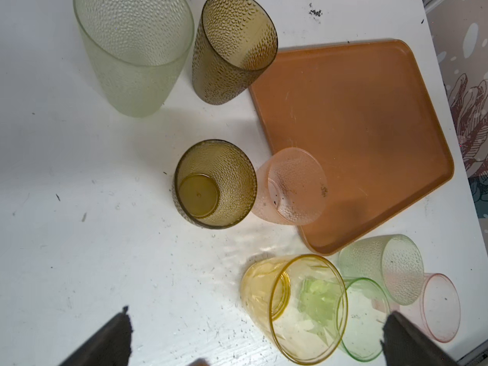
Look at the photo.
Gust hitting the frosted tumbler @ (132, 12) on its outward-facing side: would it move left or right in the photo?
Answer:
right
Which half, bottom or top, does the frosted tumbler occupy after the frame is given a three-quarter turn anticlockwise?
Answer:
top
